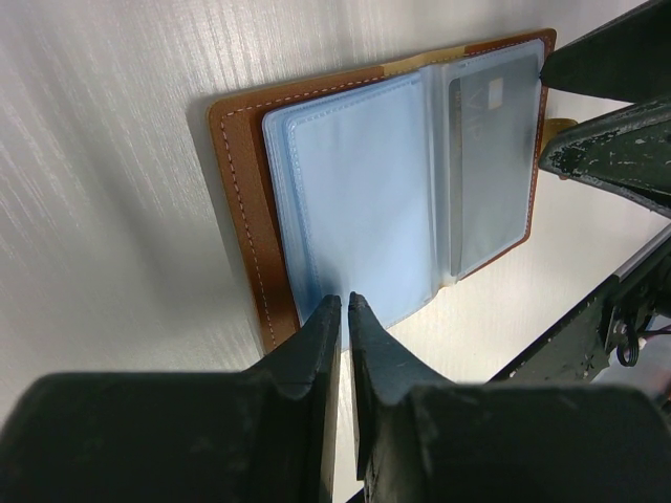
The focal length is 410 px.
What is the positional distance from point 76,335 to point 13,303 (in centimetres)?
1.7

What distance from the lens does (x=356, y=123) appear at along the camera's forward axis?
0.12 m

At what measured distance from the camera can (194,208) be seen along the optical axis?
0.11 meters

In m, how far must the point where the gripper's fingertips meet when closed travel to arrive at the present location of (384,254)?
0.02

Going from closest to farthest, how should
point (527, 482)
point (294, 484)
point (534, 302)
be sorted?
point (527, 482) < point (294, 484) < point (534, 302)

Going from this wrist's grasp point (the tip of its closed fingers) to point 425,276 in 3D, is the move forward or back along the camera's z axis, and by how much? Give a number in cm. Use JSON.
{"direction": "forward", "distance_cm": 2.4}

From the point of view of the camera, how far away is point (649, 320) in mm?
401

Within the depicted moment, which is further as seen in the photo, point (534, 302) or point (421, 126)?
point (534, 302)

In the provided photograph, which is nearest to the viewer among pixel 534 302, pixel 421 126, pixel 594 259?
pixel 421 126

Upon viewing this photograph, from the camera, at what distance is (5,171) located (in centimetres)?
8.7

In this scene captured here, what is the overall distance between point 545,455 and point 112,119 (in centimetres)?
10.5

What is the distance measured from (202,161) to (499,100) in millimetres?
119

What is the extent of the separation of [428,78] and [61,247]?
0.392 ft

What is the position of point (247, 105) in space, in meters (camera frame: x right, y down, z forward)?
(-0.025, -0.039, 0.108)

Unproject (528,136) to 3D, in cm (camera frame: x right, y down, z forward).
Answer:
(8.5, -5.2, 18.4)

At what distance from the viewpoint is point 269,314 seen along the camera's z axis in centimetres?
13.6

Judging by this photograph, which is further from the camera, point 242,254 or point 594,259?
point 594,259

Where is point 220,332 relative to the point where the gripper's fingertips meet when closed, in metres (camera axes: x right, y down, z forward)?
(-0.040, 0.007, -0.016)

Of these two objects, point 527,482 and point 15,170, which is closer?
point 527,482

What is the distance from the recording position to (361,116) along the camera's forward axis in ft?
0.41

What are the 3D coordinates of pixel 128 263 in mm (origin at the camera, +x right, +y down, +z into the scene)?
(-57, 3, 109)

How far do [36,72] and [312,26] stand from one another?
69 millimetres

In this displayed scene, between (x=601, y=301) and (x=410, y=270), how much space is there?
265mm

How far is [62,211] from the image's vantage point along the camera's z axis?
9.5 centimetres

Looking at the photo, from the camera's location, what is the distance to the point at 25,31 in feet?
0.27

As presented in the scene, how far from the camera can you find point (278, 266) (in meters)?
0.13

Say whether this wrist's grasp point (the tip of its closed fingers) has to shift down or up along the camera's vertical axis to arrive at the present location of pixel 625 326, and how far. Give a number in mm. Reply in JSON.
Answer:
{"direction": "down", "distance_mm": 48}
